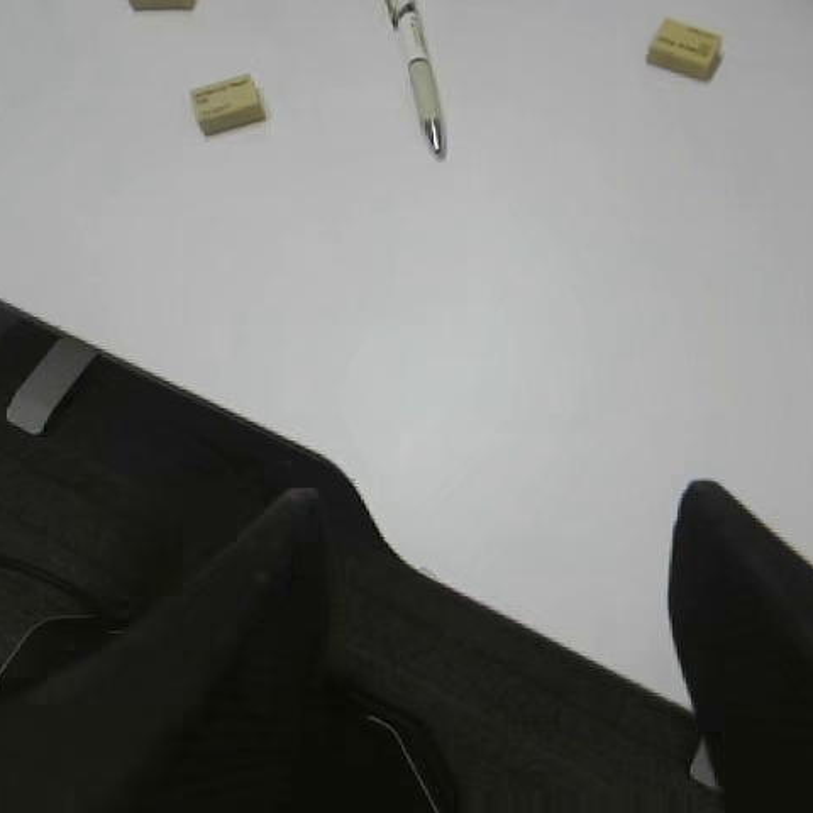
Q1. How far would the fingers have to move in a straight line to touch the yellow eraser at pixel (683, 49)?
A1. It's 360 mm.

